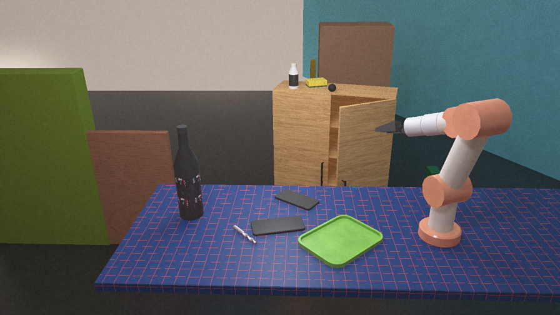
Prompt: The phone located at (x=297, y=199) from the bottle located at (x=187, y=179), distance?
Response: 1.2 ft

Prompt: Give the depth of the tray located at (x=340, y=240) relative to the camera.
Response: 4.0 ft

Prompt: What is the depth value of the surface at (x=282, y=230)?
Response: 4.1 ft

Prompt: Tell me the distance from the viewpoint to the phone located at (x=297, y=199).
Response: 4.7 ft

